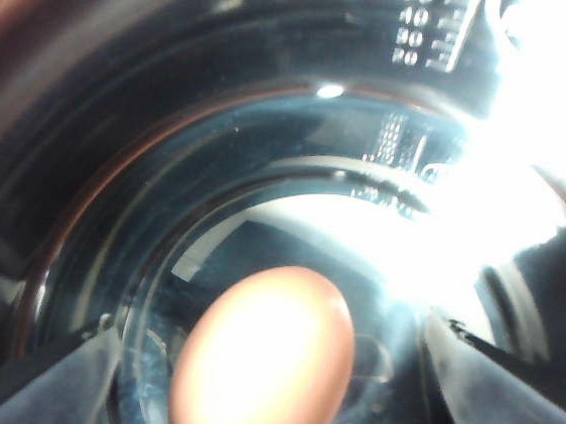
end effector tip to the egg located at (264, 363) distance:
1.5 in.
